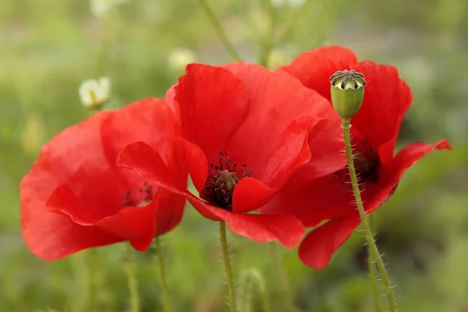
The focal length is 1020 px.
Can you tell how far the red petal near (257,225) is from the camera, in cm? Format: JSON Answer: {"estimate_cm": 31.9}
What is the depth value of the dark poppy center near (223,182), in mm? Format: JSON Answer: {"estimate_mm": 356}
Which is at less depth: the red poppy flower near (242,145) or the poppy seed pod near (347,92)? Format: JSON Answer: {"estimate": "poppy seed pod"}
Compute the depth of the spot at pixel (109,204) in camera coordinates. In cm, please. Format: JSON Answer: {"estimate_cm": 38.6}
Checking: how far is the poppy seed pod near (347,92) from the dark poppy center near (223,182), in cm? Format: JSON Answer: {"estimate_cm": 6.9}
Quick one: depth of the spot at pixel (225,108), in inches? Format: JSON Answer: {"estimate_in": 14.0}
